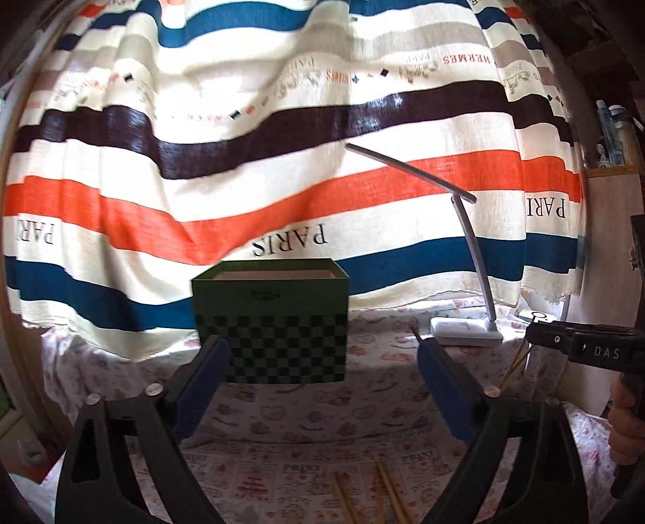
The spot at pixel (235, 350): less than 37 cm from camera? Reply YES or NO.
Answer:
YES.
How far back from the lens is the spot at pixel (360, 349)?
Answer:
36.2 cm.
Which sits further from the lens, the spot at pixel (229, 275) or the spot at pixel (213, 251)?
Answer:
The spot at pixel (229, 275).
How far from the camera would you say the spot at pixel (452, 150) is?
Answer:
33.7 cm.
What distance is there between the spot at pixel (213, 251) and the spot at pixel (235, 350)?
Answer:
13.9 cm.
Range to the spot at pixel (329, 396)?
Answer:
30.9 cm.
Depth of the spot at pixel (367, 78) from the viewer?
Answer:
34.5 cm.
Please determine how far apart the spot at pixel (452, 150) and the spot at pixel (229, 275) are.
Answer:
41.7 cm.
